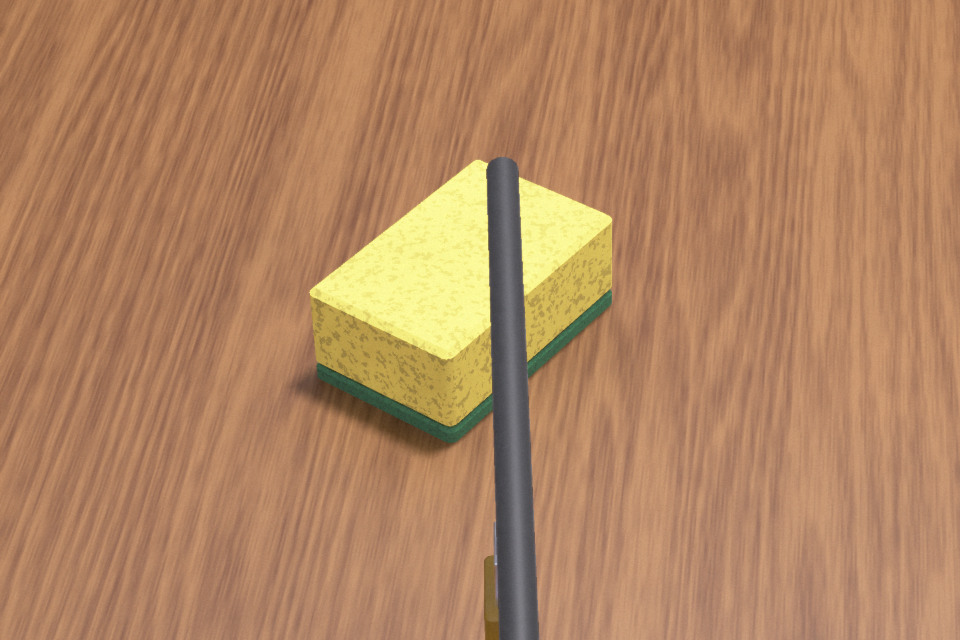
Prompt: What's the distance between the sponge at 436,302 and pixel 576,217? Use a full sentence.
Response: The sponge at 436,302 and pixel 576,217 are 6 cm apart.

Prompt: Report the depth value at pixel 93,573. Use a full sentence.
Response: Looking through the camera, pixel 93,573 is about 76 cm away.

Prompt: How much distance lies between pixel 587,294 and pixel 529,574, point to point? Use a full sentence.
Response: Between pixel 587,294 and pixel 529,574, the distance is 36 cm.

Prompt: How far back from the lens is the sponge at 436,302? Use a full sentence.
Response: The z-distance from the camera to the sponge at 436,302 is 79 cm.

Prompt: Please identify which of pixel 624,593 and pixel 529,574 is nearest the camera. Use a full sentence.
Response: In this photo, of pixel 624,593 and pixel 529,574, the one closer to the camera is pixel 529,574.

